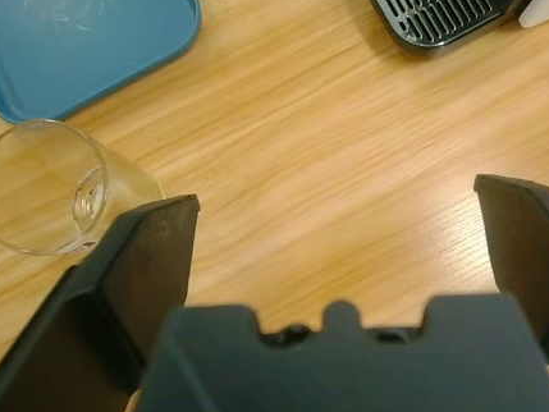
closer to camera (the spot at pixel x=413, y=1 vs the spot at pixel x=119, y=126): the spot at pixel x=413, y=1
the spot at pixel x=390, y=62 z-depth: 28.5 cm
distance between the spot at pixel x=206, y=76 and the spot at pixel x=371, y=23: 13.2 cm
farther from lens, the spot at pixel x=525, y=147 or the spot at pixel x=56, y=72: the spot at pixel x=56, y=72
viewer distance to the spot at pixel x=206, y=76: 30.2 cm
the spot at pixel x=371, y=23 distance to camera: 29.1 cm
